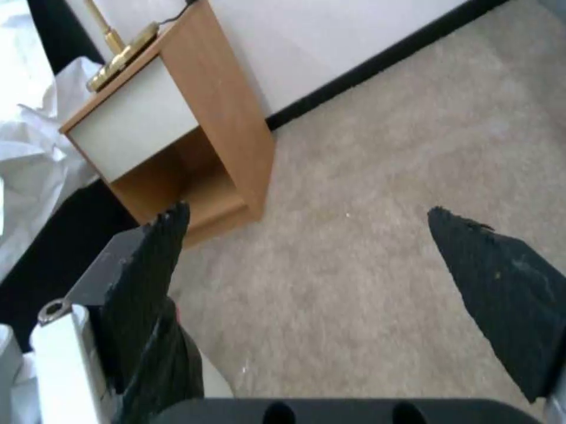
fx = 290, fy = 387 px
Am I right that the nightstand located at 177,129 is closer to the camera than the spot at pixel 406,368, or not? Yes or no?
no
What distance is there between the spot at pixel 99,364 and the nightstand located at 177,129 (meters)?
About 0.727 m apart.
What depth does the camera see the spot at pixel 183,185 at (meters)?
1.145 m.
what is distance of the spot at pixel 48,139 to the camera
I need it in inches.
That's 28.7 in.
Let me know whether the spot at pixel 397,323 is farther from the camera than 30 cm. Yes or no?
yes
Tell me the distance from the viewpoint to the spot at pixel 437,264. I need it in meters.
Estimated at 0.512 m.
